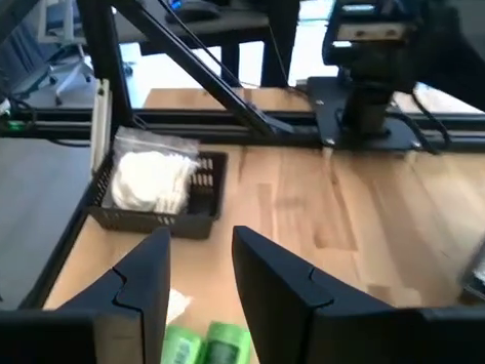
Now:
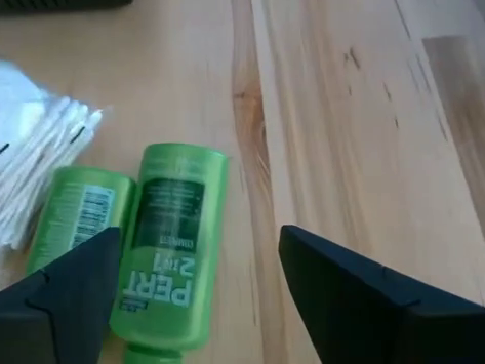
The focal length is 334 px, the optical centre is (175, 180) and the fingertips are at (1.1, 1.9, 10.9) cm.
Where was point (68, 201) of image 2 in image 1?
[170, 345]
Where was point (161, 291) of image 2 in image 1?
out of view
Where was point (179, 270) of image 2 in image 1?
out of view
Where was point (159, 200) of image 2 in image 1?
[215, 352]
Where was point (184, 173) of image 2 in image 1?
[228, 340]
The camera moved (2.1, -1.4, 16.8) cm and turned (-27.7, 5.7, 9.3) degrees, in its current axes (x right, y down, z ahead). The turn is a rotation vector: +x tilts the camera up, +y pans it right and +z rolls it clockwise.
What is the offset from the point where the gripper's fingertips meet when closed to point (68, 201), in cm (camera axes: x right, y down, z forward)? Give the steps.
Match in image 1: (170, 345)
Lens distortion: small
Corrected for the turn = (170, 345) rotated by (27.7, -5.7, -9.3) degrees = (150, 174)
Parallax in x = 150 − 68 = 82 px
Pixels from centre = 150 − 175 = -25 px
Depth = (focal length × move right − pixels from centre × move ahead) / parallax = (334 × 2.1 − (-25) × 16.8) / 82 = (701.4 − (-420)) / 82 = 1121.4 / 82 = 13.7 cm
Right of the camera = (x − centre x) × depth / focal length = (68 − 175) × 13.7 / 334 = -4.4 cm
Down from the camera = (y − centre y) × depth / focal length = (201 − 180) × 13.7 / 334 = 0.9 cm
From the fingertips = (right, down, depth) − fingertips = (-4.4, 0.9, 13.7) − (1.1, 1.9, 10.9) = (-5.5, -1.0, 2.8) cm
If I closed now, would that point be between the fingertips? no
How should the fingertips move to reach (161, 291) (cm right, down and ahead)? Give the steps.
Match in image 1: out of view, so can't triangulate
Estimated depth ≈ 12.2 cm
Right of the camera = (x − centre x) × depth / focal length = (161 − 175) × 12.2 / 334 = -0.5 cm
Down from the camera = (y − centre y) × depth / focal length = (291 − 180) × 12.2 / 334 = 4.1 cm
From the fingertips = (right, down, depth) − fingertips = (-0.5, 4.1, 12.2) − (1.1, 1.9, 10.9) = (-1.6, 2.2, 1.3) cm
If I closed now, would that point be between the fingertips? no
